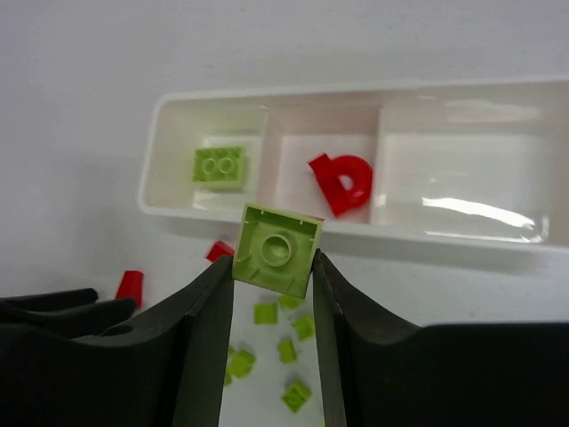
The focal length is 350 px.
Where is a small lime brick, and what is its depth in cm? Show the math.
Position in the image: (297, 395)
Edge pixels: (287, 405), (305, 385)
Apparent size = √((305 − 287)² + (405 − 385)²) = 27 px
Actual size ≈ 1.9 cm
Distance = focal length × actual size / apparent size = 350 × 1.9 / 27 = 24.6 cm
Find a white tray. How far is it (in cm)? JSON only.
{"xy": [468, 159], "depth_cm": 25.1}
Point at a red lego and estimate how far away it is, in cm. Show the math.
Position in the image: (329, 169)
Edge pixels: (322, 189), (370, 166)
Apparent size = √((370 − 322)² + (189 − 166)²) = 53 px
Actual size ≈ 4.0 cm
Distance = focal length × actual size / apparent size = 350 × 4.0 / 53 = 26.4 cm
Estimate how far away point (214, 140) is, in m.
0.327
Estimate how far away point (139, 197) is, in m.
0.271
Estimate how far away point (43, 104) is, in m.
0.427
